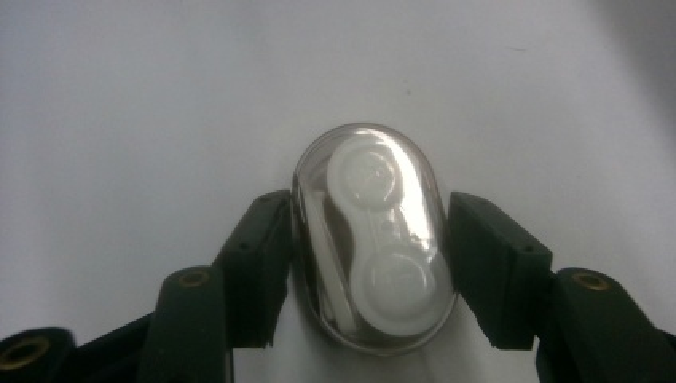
the camera and the spot at (x=569, y=45) more than 0.05 m apart?
yes

Taking 0.2 m as the threshold, is the spot at (x=475, y=109) beyond it from the camera?
no

What's the distance between the spot at (x=518, y=327) and the spot at (x=479, y=29) in meters?
approx. 0.110 m

